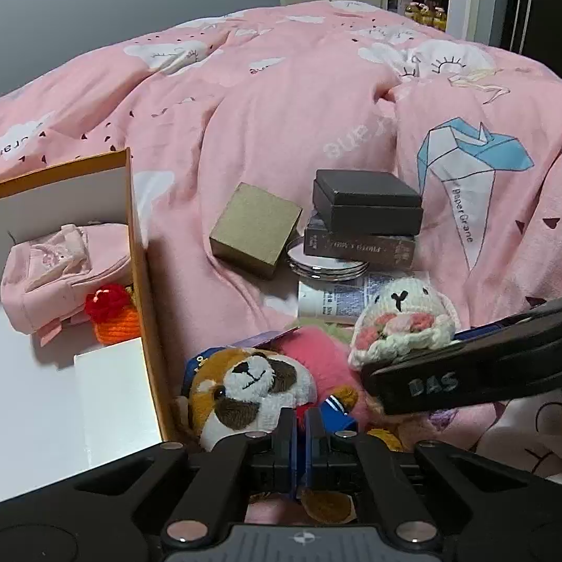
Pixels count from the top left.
<question>The folded pink garment at (x=54, y=274) lands on which side, left or right, if the image is flipped top-to-bottom?</question>
<answer>left</answer>
<question>Which direction, left or right as seen in the image, should the red-orange knit toy be nudged to get it closer to the dog plush?</question>
<answer>right</answer>
<question>Suppose a coordinate system puts the dog plush at a higher x than the red-orange knit toy. Toward which image side, left or right, does x increase?</question>
<answer>right</answer>
